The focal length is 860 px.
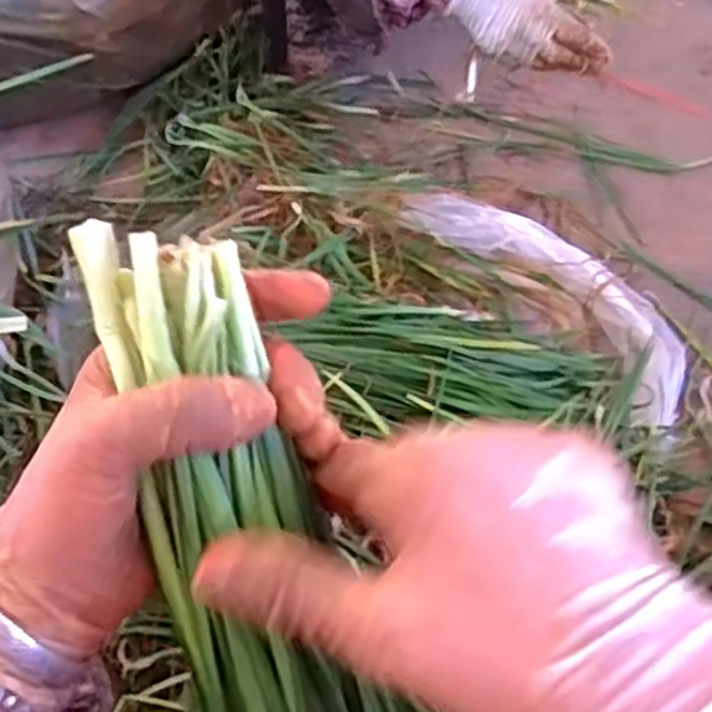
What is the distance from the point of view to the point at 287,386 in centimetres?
29.2

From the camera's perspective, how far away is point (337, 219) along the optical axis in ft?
3.421

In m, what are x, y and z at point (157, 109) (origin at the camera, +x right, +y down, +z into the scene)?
(-0.273, -0.340, 1.170)

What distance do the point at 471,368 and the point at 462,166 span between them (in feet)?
1.230

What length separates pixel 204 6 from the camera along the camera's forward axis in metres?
1.183

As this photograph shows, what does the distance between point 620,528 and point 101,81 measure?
3.496ft

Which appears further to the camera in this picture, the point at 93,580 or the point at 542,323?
the point at 542,323

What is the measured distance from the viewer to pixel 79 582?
0.282 metres

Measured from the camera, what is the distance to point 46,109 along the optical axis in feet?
3.839

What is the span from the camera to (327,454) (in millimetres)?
294

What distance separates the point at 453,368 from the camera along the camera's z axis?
34.78 inches

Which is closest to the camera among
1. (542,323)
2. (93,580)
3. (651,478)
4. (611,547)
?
(611,547)

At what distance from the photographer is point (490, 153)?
1.167 m

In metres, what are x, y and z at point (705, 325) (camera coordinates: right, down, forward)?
(0.438, -0.038, 1.084)

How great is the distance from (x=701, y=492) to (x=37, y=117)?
976mm

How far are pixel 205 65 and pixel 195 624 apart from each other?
1.036 m

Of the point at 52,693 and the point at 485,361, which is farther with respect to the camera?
the point at 485,361

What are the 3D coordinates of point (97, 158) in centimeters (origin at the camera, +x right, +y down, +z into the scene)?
(-35.5, -27.1, 116.6)

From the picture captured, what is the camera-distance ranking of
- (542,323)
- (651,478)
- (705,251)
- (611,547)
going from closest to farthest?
(611,547) → (651,478) → (542,323) → (705,251)

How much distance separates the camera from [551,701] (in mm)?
217

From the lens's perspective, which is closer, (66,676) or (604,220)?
(66,676)

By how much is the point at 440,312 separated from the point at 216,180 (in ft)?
1.121

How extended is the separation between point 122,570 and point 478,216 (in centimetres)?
79.9
